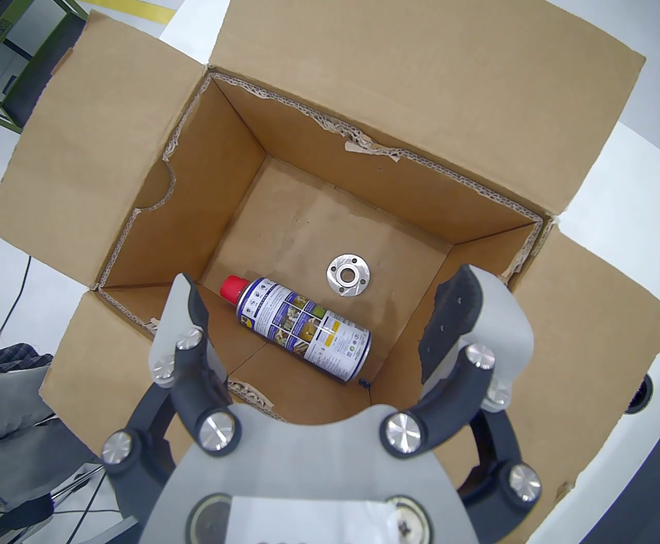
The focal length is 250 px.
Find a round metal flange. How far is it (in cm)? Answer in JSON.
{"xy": [349, 276], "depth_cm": 33.1}
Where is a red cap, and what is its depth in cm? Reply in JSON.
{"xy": [234, 289], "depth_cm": 30.3}
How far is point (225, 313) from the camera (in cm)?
31.1
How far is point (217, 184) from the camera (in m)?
0.29
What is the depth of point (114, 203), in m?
0.21
